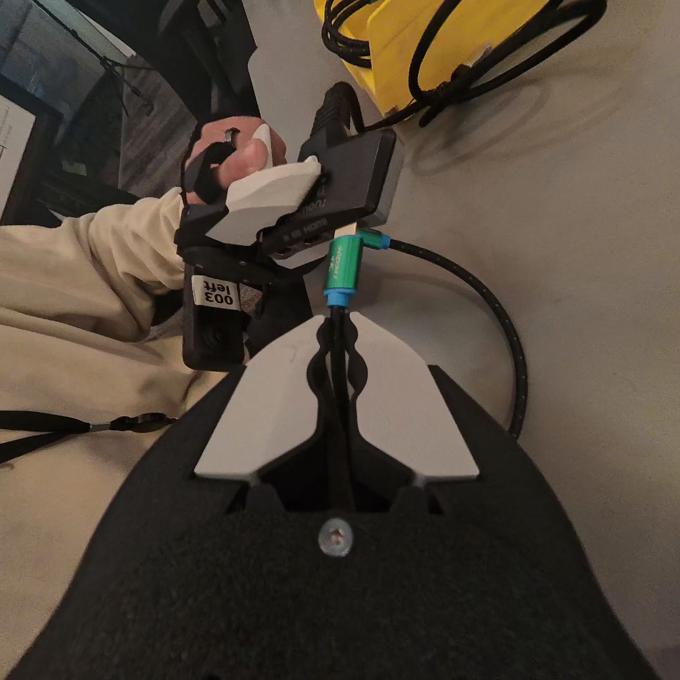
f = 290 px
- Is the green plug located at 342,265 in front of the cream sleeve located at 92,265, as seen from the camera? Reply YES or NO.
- YES
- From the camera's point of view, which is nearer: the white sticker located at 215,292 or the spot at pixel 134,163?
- the white sticker located at 215,292
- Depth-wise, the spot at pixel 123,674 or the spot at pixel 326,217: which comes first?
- the spot at pixel 123,674
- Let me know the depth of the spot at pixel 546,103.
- 24.1 centimetres
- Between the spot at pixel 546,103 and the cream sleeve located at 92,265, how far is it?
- 51.8 centimetres
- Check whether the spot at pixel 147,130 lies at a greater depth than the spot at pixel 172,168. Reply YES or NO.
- YES
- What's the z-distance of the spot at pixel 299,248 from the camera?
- 17.0 centimetres
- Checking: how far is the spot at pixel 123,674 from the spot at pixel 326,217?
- 14.5 centimetres
